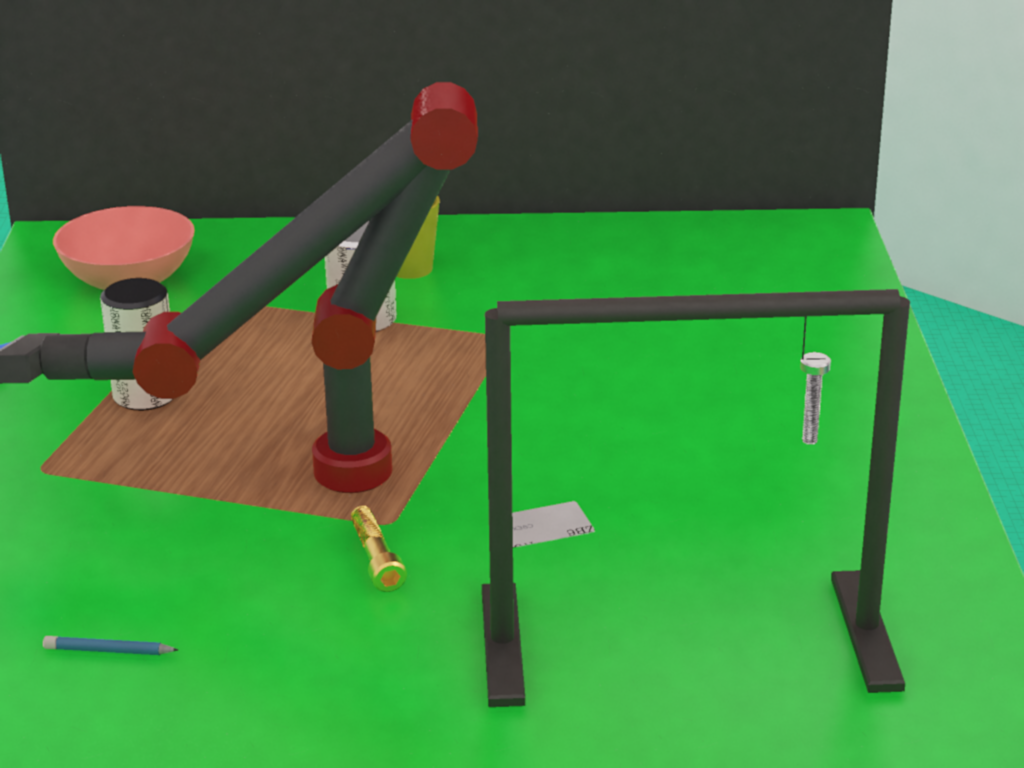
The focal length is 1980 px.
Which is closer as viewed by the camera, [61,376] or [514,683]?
[514,683]

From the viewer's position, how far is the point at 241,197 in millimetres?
2438

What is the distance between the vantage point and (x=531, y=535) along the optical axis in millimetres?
1808

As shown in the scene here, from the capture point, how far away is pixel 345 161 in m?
2.416

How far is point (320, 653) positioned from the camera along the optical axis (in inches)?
65.27

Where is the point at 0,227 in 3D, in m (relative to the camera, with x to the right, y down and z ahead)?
(-1.177, -0.360, 4.566)

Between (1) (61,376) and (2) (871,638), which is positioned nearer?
(2) (871,638)

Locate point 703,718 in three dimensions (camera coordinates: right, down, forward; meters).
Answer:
(0.152, 0.266, 1.578)

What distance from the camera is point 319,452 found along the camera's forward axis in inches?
73.73

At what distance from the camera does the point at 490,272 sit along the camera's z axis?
2288mm

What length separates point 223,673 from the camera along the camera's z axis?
1635mm

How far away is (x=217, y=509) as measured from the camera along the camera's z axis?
6.081ft

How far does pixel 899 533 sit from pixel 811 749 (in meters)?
0.325

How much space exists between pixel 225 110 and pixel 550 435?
68.1cm

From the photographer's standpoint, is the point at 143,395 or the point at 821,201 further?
the point at 821,201

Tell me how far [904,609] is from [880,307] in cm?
32.3

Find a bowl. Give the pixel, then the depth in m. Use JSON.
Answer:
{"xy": [124, 244], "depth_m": 2.323}

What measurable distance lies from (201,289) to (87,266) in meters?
0.134

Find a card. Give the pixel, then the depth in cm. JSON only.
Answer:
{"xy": [549, 524], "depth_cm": 182.4}
